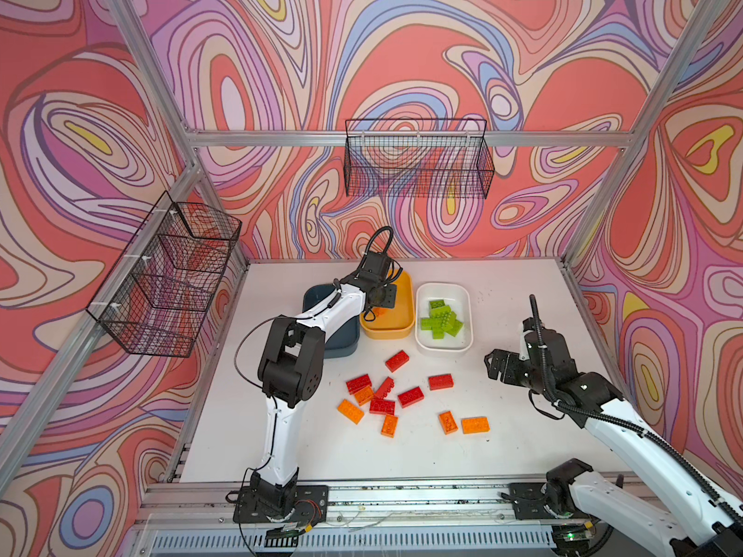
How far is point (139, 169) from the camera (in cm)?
76.8
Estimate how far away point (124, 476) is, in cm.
70.5
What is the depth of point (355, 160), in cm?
101.0
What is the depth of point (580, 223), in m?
1.18
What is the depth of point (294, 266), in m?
1.28
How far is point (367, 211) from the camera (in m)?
1.14
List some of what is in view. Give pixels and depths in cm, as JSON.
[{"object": "orange lego brick", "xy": [389, 425], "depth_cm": 85.9}, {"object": "green lego brick", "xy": [455, 326], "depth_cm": 101.8}, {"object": "green lego brick", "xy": [444, 312], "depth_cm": 106.3}, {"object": "small orange lego brick", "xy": [361, 396], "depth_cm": 89.9}, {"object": "long green lego brick", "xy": [426, 324], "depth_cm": 104.7}, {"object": "orange lego brick", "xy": [469, 425], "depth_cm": 84.7}]
